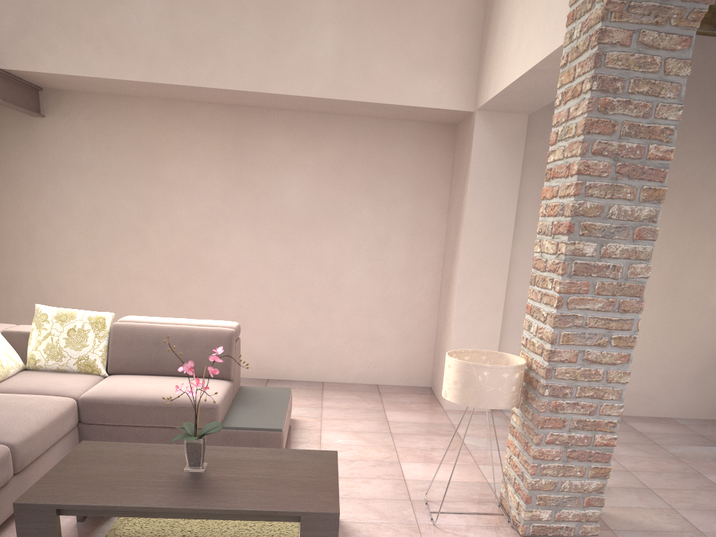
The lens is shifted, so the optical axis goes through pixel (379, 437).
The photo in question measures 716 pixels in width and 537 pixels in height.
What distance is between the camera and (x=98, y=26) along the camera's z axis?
14.0 ft

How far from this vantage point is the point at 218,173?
524 cm

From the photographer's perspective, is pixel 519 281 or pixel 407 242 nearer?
pixel 519 281

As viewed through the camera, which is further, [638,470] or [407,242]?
[407,242]

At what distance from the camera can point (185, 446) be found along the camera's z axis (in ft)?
8.80

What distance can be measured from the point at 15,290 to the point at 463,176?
3.87m

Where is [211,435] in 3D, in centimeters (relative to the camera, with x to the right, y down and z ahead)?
(-98, -1, 370)

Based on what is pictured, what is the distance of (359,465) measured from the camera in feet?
12.8

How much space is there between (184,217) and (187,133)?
64 centimetres

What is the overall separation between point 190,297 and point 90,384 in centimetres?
194

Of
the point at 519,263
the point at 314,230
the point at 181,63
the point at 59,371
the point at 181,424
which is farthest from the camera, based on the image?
the point at 314,230

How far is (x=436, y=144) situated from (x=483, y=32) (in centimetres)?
99

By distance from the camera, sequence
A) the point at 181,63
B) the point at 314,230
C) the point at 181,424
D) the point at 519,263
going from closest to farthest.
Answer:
1. the point at 181,424
2. the point at 181,63
3. the point at 519,263
4. the point at 314,230

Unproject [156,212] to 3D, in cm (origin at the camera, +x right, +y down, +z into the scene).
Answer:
(-186, -189, 530)

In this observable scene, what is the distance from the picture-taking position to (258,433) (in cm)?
372

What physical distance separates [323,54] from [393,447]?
279 centimetres

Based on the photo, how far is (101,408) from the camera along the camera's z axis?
3.59 metres

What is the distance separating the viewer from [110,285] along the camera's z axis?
546cm

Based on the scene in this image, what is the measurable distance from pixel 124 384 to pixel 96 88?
2582 mm

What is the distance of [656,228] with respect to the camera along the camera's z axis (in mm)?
2690

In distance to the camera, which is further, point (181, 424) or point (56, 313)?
point (56, 313)

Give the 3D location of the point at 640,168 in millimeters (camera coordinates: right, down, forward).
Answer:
(1072, -1109, 2607)

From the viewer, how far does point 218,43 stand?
14.3 feet
